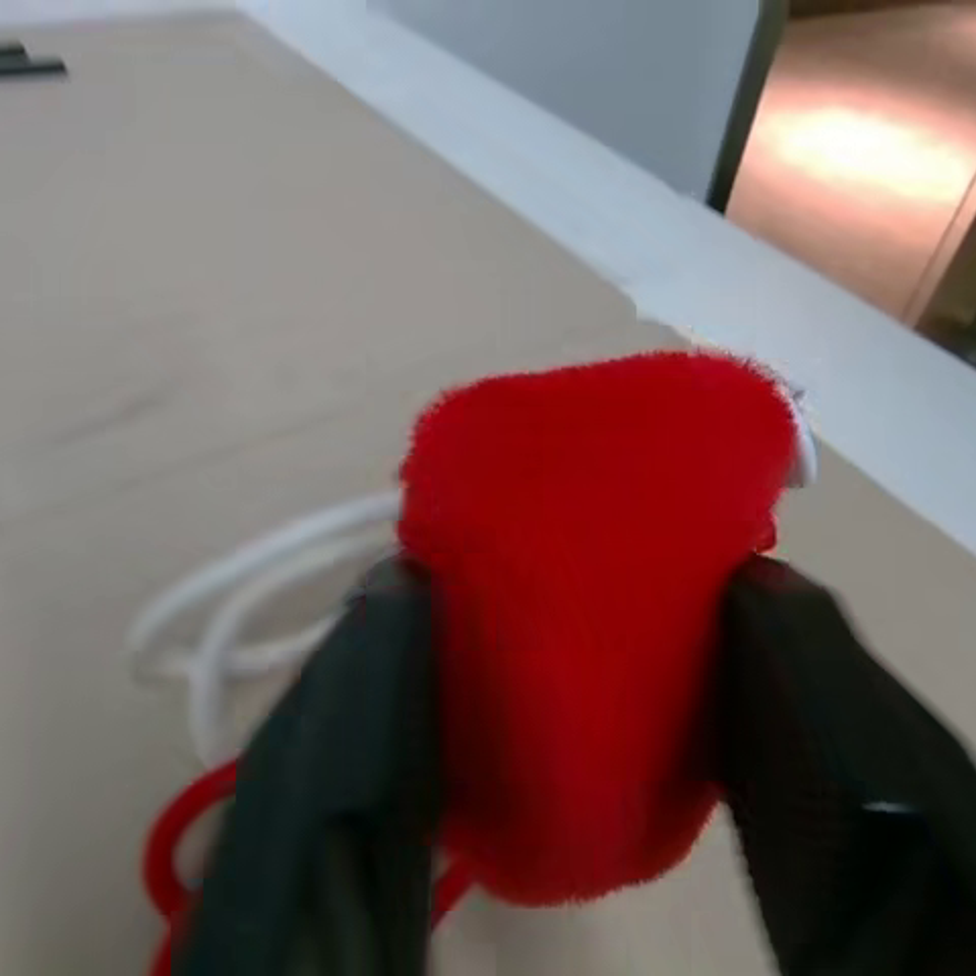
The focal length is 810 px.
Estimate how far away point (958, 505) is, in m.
0.217
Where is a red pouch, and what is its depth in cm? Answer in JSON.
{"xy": [586, 633], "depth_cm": 7.4}
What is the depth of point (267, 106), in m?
0.382
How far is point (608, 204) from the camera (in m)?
0.334
